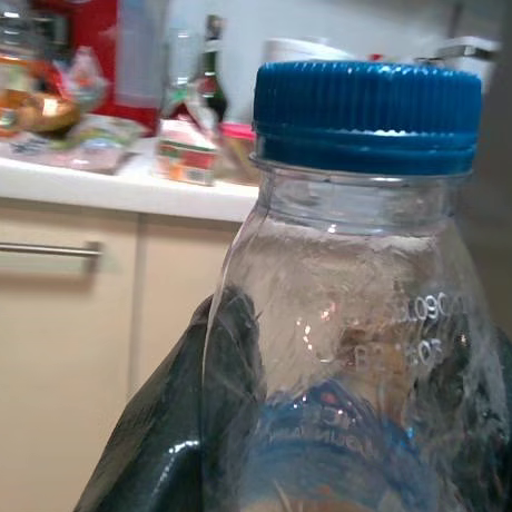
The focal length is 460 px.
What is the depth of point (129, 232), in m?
0.525
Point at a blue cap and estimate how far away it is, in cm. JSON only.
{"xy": [366, 117], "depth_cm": 6.1}
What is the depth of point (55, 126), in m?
0.531
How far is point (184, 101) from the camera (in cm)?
53.3
